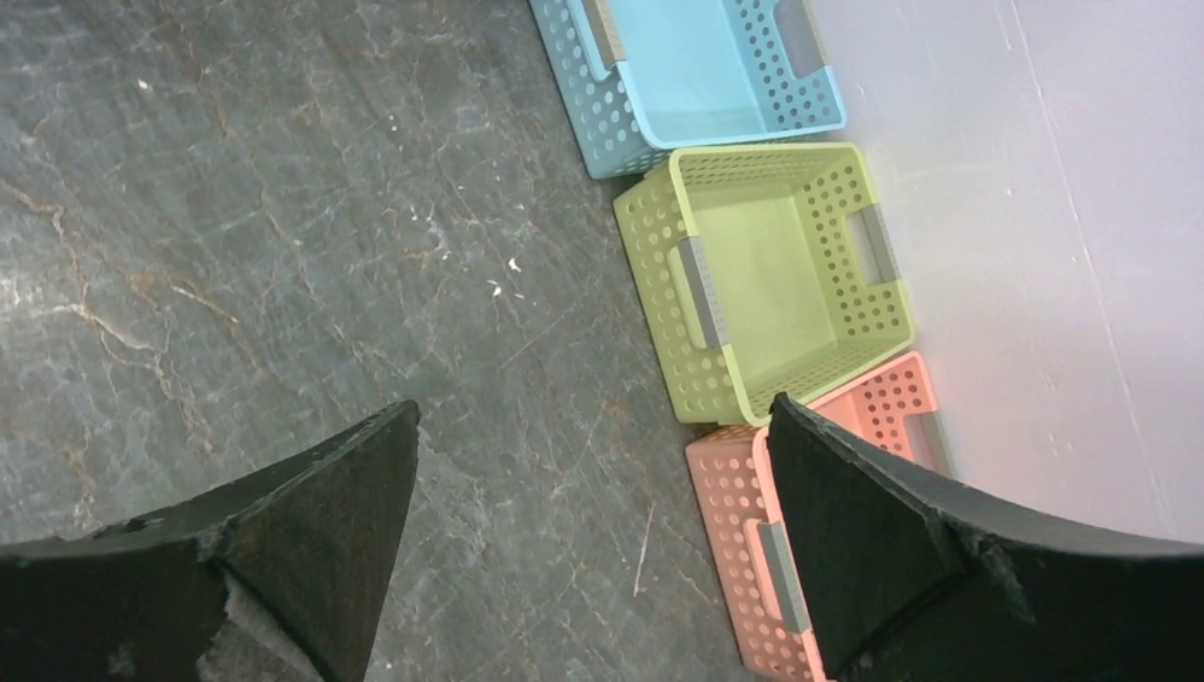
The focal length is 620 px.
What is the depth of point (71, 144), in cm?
29.4
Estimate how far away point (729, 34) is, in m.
0.65
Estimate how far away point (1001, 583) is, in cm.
6.3
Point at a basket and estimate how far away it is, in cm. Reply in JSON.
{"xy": [683, 74], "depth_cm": 58.8}
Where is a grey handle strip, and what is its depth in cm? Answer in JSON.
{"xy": [700, 280], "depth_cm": 42.9}
